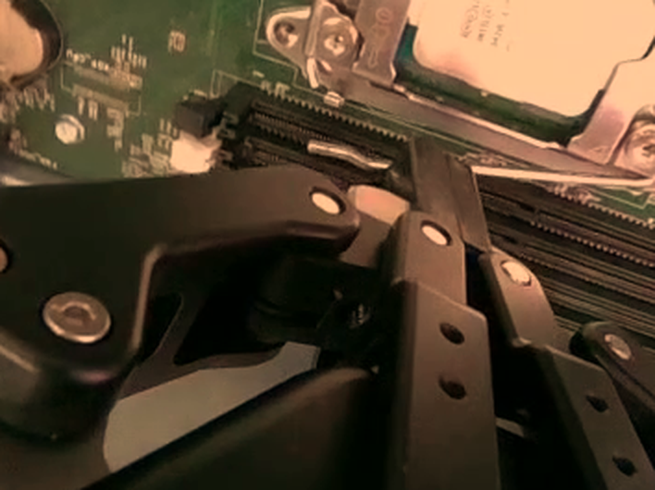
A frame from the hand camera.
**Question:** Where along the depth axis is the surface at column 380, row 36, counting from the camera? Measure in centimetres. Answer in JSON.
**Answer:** {"answer_cm": 15.1}

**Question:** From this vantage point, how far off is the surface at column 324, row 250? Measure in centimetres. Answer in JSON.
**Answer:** {"answer_cm": 10.8}

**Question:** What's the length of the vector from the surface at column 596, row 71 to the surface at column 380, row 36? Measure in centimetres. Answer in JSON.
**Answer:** {"answer_cm": 4.4}

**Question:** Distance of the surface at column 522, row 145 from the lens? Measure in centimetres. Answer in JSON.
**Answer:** {"answer_cm": 16.2}

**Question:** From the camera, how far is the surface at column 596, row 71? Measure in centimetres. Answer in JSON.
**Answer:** {"answer_cm": 14.2}

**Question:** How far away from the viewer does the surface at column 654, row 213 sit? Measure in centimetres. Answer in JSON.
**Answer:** {"answer_cm": 16.4}

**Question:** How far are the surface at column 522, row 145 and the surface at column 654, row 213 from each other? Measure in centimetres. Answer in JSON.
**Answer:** {"answer_cm": 3.5}

